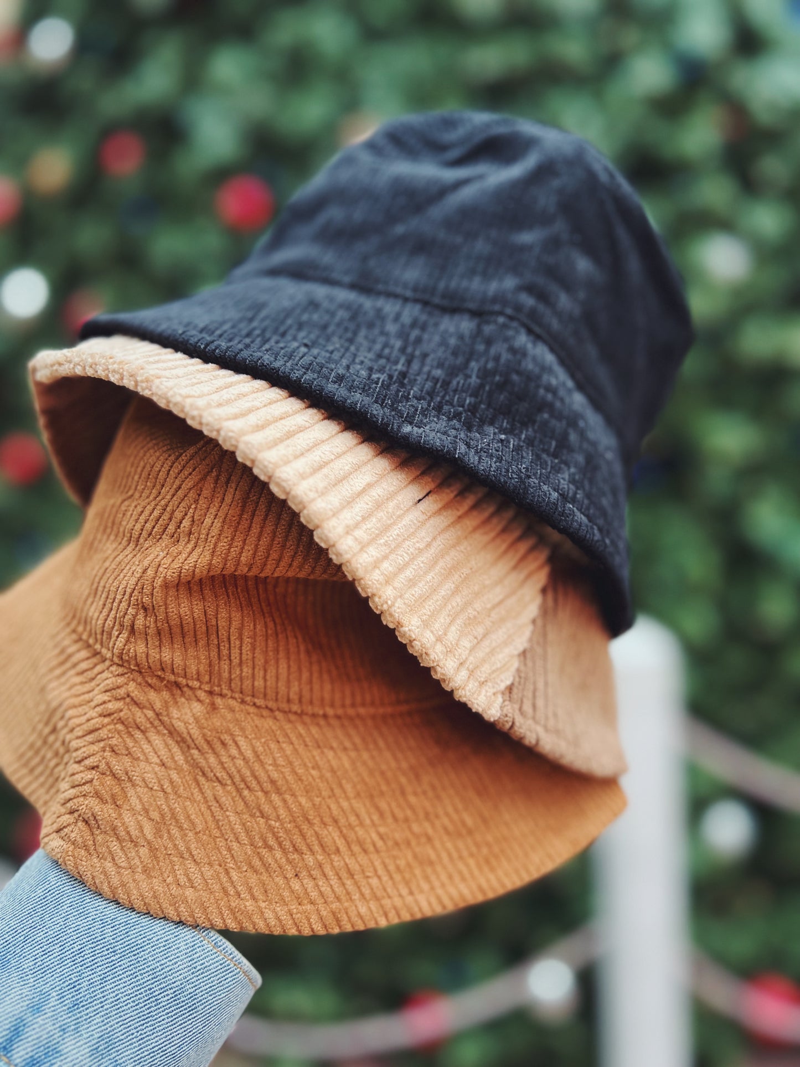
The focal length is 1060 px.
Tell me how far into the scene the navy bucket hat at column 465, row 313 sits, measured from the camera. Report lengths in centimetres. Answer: 47.8 centimetres.
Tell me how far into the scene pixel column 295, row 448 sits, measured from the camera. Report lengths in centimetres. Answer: 40.7 centimetres.
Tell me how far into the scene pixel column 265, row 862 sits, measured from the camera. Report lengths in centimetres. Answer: 44.1 centimetres.
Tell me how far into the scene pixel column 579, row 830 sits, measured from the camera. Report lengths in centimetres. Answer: 51.2 centimetres.
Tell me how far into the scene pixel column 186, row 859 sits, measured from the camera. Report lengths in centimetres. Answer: 43.0 centimetres.
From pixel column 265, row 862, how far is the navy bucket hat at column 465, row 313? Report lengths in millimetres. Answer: 254 millimetres.
